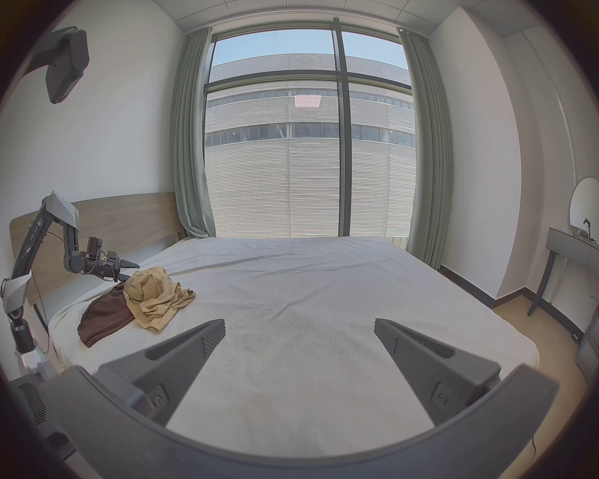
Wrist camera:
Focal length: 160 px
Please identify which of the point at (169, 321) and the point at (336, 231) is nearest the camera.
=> the point at (169, 321)
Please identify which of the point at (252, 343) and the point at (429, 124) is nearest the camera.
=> the point at (252, 343)
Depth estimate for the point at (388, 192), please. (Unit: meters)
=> 1.44 m
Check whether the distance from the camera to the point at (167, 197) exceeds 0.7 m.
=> yes
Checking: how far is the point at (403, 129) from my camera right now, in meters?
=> 1.28 m
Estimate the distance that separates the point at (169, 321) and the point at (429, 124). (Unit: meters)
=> 2.32 m
